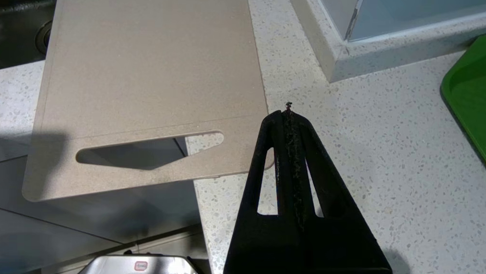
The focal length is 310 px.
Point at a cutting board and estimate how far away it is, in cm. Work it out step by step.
Pixel: (149, 59)
Endpoints: (42, 79), (262, 79)
Size in the image = 262 − 42 = 220 px
Physical size ≈ 25.3 cm
Depth = focal length × physical size ÷ size in the image = 310 × 25.3 ÷ 220 = 35.6 cm
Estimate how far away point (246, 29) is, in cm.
37.9
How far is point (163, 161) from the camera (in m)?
0.321
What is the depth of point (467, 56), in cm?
33.5
